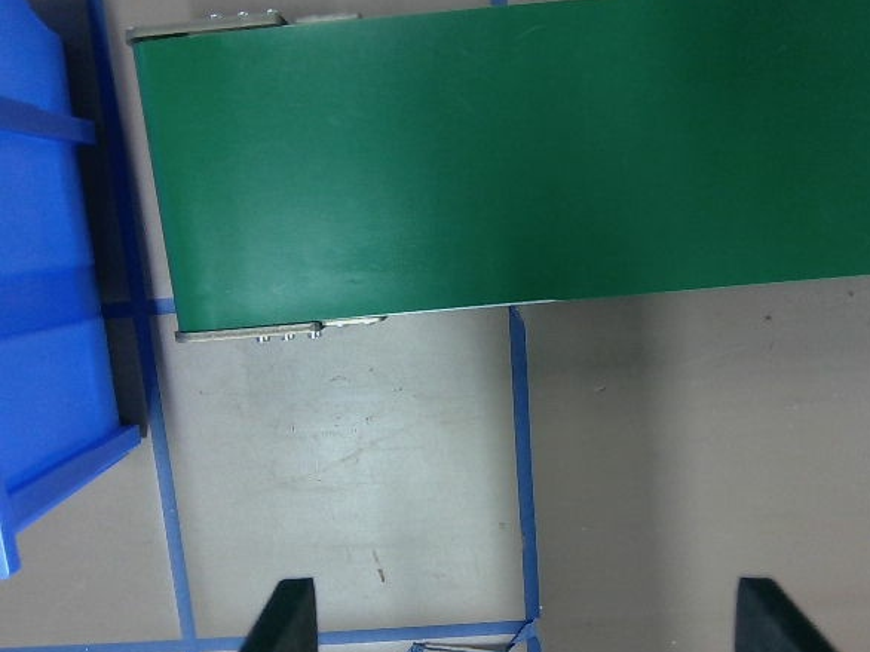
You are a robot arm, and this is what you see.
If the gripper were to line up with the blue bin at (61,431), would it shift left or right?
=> left
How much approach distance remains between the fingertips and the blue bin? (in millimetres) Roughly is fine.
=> around 220 millimetres
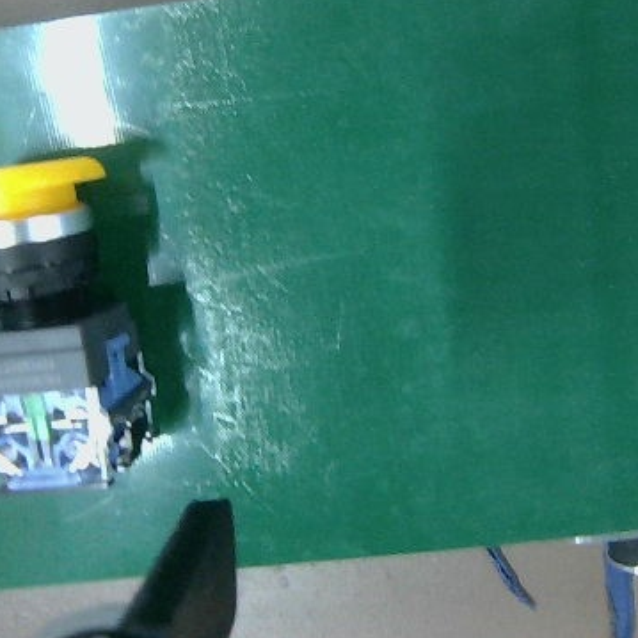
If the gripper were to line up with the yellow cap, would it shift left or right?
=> left
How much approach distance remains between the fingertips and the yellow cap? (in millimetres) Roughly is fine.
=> around 47 millimetres
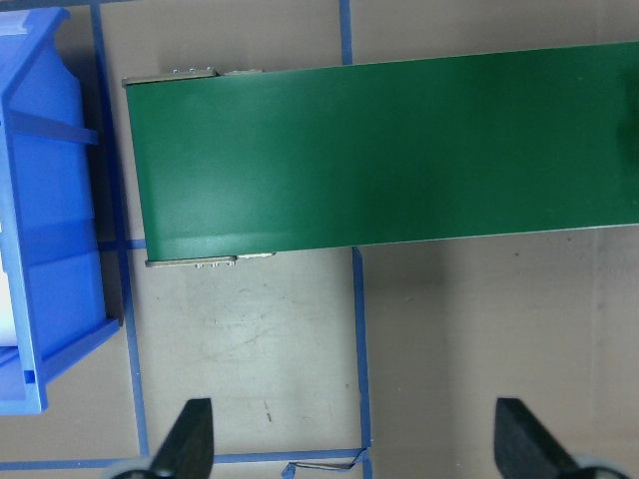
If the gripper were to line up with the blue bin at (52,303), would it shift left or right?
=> left
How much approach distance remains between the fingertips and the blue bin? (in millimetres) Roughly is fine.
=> around 219 millimetres
